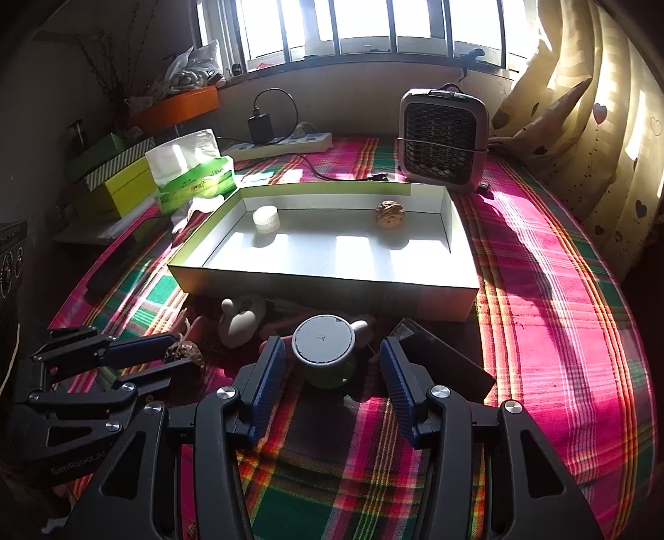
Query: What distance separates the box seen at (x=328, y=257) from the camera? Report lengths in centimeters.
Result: Looks like 22.6 cm.
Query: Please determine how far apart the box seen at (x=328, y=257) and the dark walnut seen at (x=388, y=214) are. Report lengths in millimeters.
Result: Somewhere around 71 mm.
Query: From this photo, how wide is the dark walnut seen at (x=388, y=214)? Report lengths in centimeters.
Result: Approximately 2.9 cm.
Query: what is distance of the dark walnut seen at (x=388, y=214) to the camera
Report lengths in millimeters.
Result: It's roughly 233 mm from the lens.
